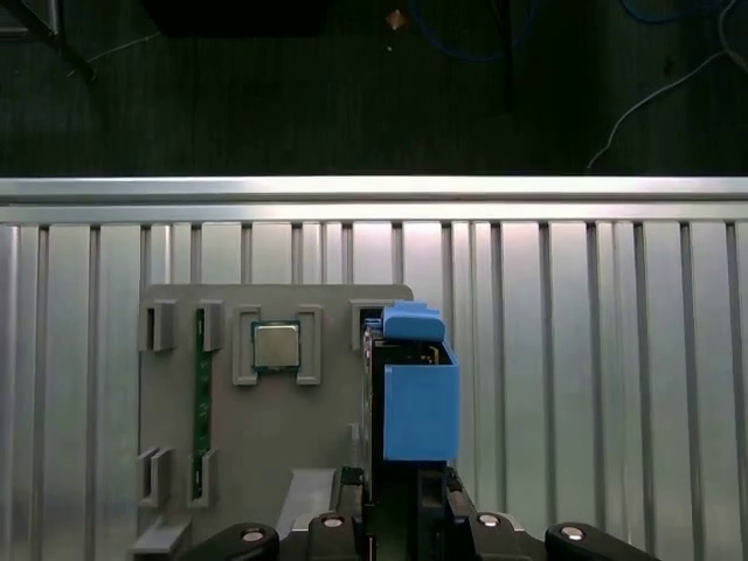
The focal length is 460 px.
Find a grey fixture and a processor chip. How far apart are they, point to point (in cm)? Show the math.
Grey fixture: at (317, 445), depth: about 35.0 cm
Processor chip: at (277, 346), depth: about 34.0 cm
Difference across the image: about 8.2 cm
Depth difference = 35.0 - 34.0 = 1.0 cm
Total distance = sqrt(difference across the image^2 + depth difference^2) = sqrt(8.2^2 + 1.0^2) = 8.3 cm
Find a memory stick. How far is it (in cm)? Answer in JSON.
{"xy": [202, 386], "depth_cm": 33.4}
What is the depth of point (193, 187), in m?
0.36
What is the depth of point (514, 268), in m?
0.37
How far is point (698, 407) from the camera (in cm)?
36.9
